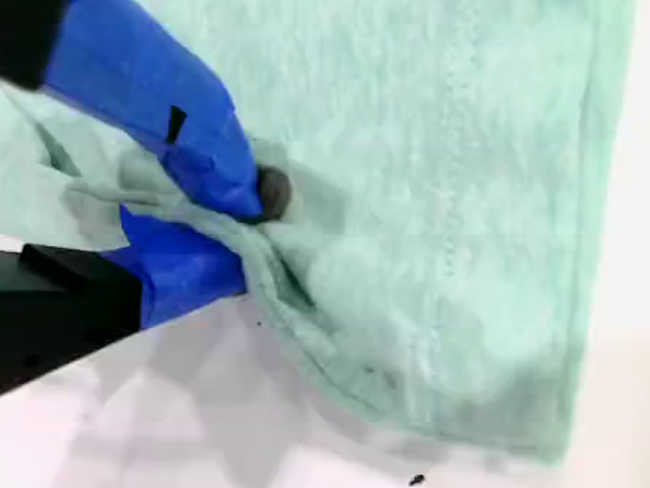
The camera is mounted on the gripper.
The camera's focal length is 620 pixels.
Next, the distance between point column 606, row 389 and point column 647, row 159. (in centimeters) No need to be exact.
4 centimeters
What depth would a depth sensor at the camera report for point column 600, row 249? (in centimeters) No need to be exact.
10 centimeters
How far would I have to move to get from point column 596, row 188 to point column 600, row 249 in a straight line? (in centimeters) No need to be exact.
1 centimeter
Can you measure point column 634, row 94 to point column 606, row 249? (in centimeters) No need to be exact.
3 centimeters
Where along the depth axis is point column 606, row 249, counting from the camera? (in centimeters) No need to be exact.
10 centimeters
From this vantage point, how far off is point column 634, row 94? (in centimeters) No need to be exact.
10 centimeters
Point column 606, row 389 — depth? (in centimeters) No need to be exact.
10 centimeters
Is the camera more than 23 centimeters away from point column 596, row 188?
no
